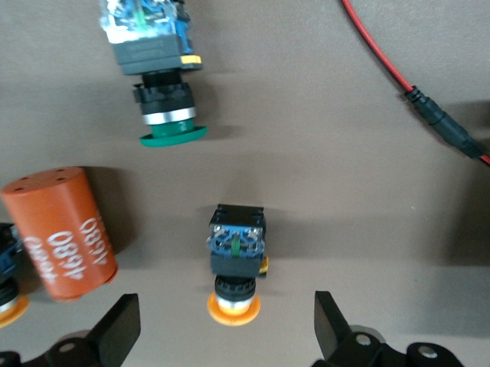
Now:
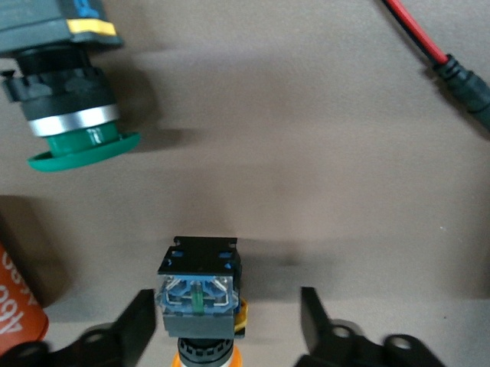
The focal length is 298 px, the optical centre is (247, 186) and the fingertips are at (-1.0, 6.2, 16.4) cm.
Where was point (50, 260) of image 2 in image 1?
[124, 218]
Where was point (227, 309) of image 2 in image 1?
[256, 254]
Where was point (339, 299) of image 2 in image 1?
[336, 260]
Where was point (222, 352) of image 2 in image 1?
[248, 290]
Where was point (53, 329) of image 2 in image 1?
[118, 275]
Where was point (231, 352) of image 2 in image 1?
[254, 292]
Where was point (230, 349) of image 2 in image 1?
[253, 290]
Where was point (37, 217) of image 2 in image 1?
[120, 184]
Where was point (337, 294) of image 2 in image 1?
[334, 256]
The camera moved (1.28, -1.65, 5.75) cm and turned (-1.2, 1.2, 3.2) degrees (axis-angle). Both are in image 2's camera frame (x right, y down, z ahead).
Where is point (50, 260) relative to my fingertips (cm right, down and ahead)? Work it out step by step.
In image 1: (124, 218)
Lens distortion: small
Corrected for the turn = (124, 218) rotated by (1.2, -1.2, -3.2) degrees = (119, 219)
Disparity in x = 119 − 50 = 69 px
Pixels from centre = 119 − 247 = -128 px
Depth = (focal length × move right − pixels from centre × move ahead) ÷ disparity = (298 × 1.28 − (-128) × 5.75) ÷ 69 = (381.44 − (-736)) ÷ 69 = 1117.44 ÷ 69 = 16.2 cm
Right of the camera = (x − centre x) × depth ÷ focal length = (50 − 247) × 16.2 ÷ 298 = -10.7 cm
Down from the camera = (y − centre y) × depth ÷ focal length = (260 − 186) × 16.2 ÷ 298 = 4.0 cm
From the fingertips = (right, down, depth) − fingertips = (-10.7, 4.0, 16.2) − (-1.0, 6.2, 16.4) = (-9.7, -2.2, -0.2) cm
Between the fingers? no
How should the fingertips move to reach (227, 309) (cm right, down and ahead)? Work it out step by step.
In image 1: (256, 254)
Lens distortion: small
Corrected for the turn = (256, 254) rotated by (1.2, -1.2, -3.2) degrees = (253, 247)
Disparity in y = 247 − 309 = -62 px
Pixels from centre = 247 − 186 = 61 px
Depth = (focal length × move down − pixels from centre × move ahead) ÷ disparity = (298 × (-1.65) − 61 × 5.75) ÷ (-62) = (-491.7 − 350.75) ÷ (-62) = -842.45 ÷ (-62) = 13.6 cm
Right of the camera = (x − centre x) × depth ÷ focal length = (227 − 247) × 13.6 ÷ 298 = -0.9 cm
Down from the camera = (y − centre y) × depth ÷ focal length = (309 − 186) × 13.6 ÷ 298 = 5.6 cm
From the fingertips = (right, down, depth) − fingertips = (-0.9, 5.6, 13.6) − (-1.0, 6.2, 16.4) = (0.1, -0.6, -2.8) cm
Between the fingers? maybe
